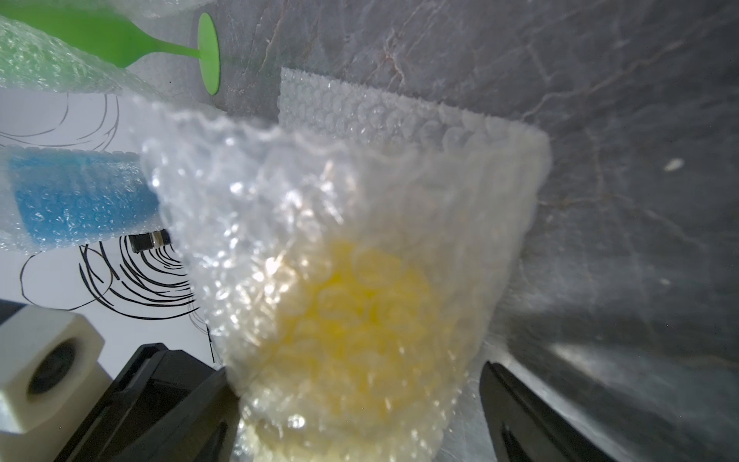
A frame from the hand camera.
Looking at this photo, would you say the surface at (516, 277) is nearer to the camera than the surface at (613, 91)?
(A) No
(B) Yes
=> A
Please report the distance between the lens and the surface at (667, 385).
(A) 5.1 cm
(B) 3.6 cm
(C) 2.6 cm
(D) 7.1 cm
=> D
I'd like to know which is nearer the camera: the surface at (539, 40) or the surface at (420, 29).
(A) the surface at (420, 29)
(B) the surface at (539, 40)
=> B
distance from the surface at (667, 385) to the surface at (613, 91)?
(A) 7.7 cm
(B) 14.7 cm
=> A
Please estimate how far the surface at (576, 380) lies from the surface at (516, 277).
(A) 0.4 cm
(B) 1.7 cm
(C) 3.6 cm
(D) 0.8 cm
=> C
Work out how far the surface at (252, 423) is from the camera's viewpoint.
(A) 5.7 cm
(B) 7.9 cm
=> B
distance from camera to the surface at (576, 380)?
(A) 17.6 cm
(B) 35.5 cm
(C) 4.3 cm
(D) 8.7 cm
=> D
